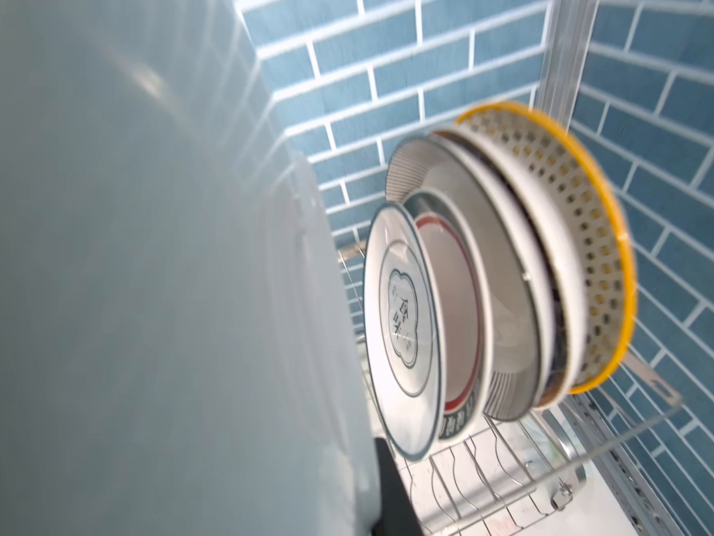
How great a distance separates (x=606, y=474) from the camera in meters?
0.431

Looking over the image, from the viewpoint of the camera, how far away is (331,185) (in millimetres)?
454

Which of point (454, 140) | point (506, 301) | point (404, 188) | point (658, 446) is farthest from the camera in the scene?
point (658, 446)

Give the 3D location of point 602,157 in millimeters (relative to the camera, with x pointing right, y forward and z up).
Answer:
(308, 391, 128)

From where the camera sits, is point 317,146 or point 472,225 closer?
point 472,225

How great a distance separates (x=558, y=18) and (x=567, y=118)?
0.112 meters

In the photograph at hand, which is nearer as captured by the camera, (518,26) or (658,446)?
(518,26)

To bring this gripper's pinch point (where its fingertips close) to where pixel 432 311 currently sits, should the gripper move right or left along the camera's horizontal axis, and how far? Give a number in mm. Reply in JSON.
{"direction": "right", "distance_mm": 48}

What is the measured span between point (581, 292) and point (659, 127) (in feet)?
0.943

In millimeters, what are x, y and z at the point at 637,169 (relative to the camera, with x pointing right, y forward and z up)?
(313, 350, 103)

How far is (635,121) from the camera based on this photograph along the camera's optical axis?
13.44 inches

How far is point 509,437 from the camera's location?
18.99 inches

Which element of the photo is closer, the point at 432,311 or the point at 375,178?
the point at 432,311

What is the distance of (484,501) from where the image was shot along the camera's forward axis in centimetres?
43.2

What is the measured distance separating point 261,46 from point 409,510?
41.1cm

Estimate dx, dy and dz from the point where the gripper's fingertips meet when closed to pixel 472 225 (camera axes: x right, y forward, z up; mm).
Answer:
(71, 88, 76)

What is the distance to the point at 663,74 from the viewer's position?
304 mm

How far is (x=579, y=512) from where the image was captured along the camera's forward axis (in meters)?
0.407

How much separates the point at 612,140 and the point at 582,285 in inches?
12.63

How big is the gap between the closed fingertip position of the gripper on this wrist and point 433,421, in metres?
0.108

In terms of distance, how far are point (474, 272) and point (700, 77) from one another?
296 millimetres

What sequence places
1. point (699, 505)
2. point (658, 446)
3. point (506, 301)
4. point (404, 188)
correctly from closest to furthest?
point (506, 301)
point (404, 188)
point (699, 505)
point (658, 446)

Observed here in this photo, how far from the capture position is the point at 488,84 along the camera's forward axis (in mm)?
405

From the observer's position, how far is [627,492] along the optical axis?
41.5cm

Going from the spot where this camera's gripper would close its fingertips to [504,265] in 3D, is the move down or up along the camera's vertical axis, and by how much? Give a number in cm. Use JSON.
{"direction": "up", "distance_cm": 5.4}

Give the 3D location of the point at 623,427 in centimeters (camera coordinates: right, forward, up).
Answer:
(40.1, 46.0, -22.5)

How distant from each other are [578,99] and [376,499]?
20.10 inches
